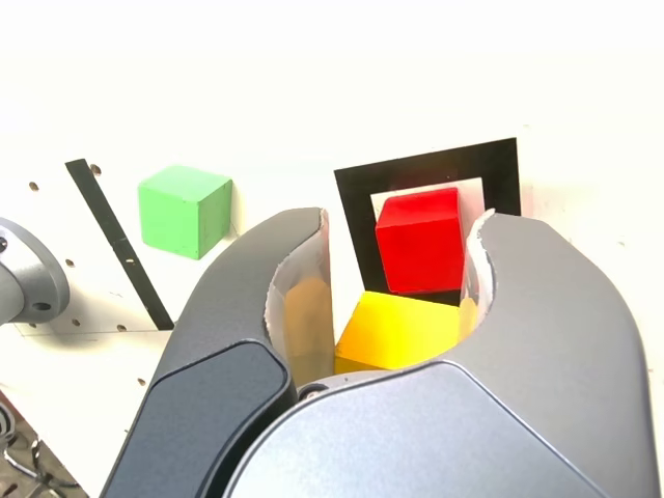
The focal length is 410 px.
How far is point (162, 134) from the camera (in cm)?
25.1
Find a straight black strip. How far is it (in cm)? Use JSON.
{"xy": [79, 170], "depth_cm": 28.2}
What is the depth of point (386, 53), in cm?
19.7
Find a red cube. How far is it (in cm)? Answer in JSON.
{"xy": [418, 227], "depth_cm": 19.4}
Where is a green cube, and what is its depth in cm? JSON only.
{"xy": [183, 201], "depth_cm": 22.3}
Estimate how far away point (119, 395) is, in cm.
40.9
